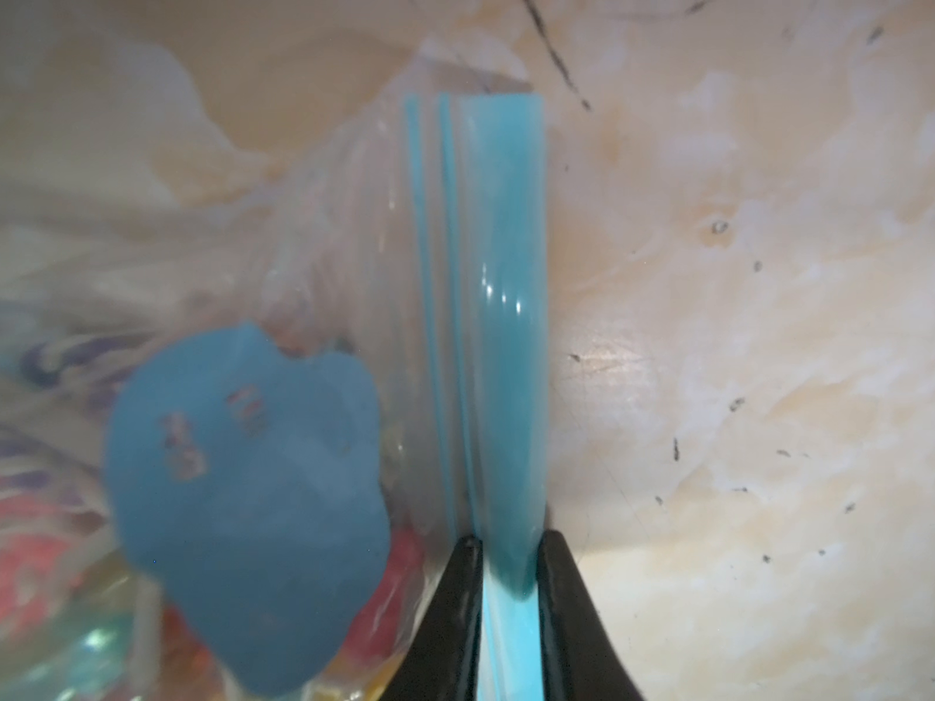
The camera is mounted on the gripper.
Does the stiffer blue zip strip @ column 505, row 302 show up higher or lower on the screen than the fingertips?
The stiffer blue zip strip @ column 505, row 302 is higher in the 2D image.

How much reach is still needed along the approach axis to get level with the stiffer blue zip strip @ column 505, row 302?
0.006m ahead.

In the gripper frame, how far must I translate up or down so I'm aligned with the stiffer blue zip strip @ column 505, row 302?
You'd move 0.061m up.

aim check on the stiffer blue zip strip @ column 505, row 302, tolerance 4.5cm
No

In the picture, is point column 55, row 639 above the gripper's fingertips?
No.

